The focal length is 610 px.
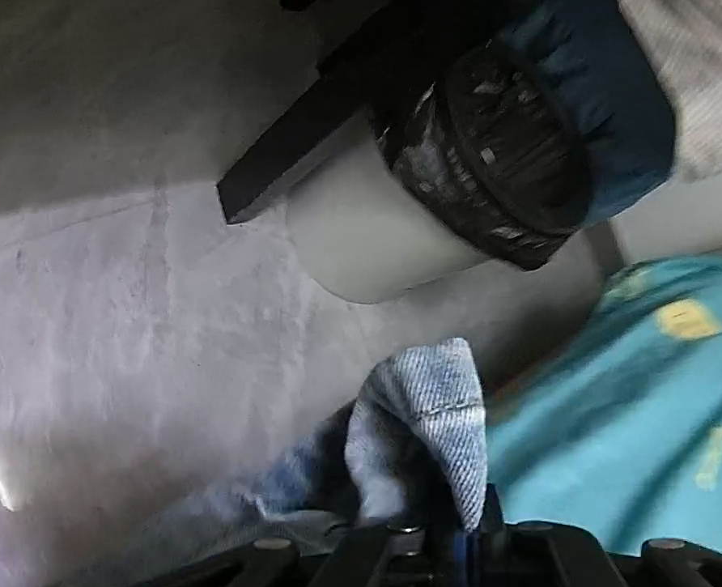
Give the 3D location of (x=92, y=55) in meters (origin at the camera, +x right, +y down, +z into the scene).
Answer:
(-0.308, -0.267, 0.590)

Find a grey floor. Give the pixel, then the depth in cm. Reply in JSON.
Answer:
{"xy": [48, 163], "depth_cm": 53.4}

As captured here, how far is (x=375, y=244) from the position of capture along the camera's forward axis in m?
0.596

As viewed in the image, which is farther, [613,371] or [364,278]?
[364,278]

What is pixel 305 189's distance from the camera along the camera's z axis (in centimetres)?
65.0

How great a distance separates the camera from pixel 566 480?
0.287 metres

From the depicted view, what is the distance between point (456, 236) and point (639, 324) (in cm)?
17.9

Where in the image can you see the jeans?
[433,423]

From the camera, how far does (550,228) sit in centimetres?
52.3

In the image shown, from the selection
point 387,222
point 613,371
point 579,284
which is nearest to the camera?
point 613,371

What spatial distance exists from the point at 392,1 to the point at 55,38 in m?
0.410

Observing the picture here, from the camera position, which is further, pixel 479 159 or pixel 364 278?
pixel 364 278

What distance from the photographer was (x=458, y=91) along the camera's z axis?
50.5cm

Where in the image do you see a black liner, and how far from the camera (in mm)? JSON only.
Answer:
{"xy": [444, 197], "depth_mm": 501}

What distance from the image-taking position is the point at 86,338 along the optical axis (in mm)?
516

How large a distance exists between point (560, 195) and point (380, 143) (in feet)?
0.626

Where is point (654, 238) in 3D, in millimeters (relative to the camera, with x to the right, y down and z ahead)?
(509, -106, 965)

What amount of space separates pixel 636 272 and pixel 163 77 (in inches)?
23.44

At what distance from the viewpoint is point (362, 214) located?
58.1cm

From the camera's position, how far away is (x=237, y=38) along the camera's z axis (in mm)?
721
